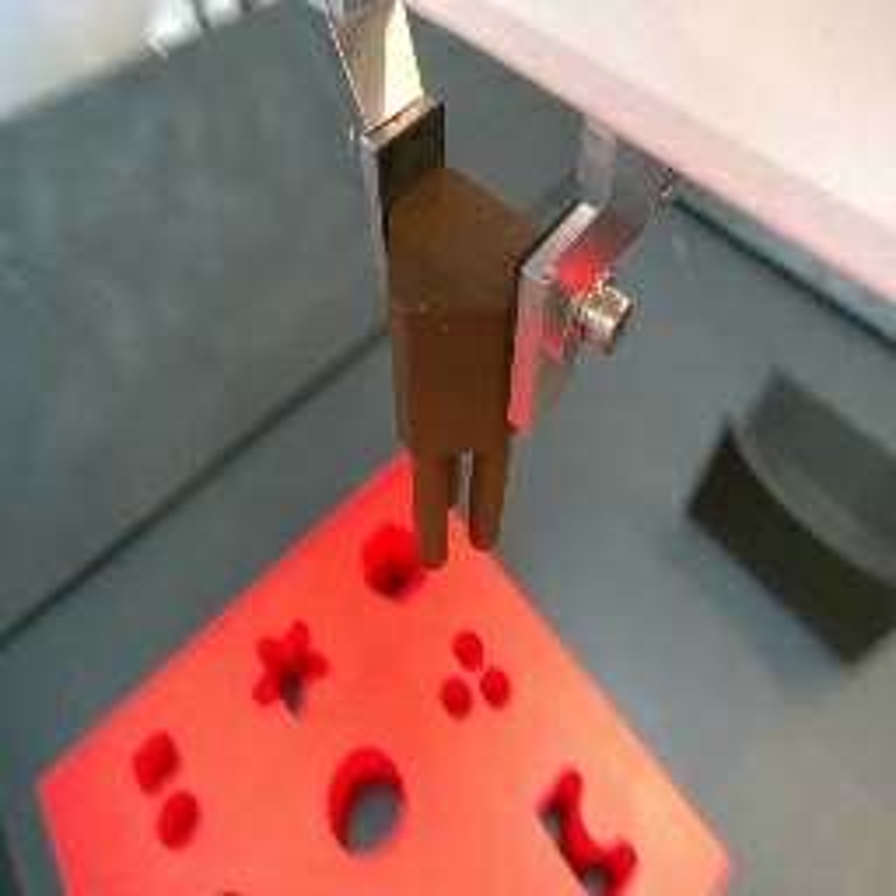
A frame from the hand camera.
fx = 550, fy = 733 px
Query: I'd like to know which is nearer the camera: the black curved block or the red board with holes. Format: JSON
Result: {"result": "red board with holes"}
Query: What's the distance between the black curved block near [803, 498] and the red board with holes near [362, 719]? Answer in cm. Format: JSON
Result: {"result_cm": 32.4}
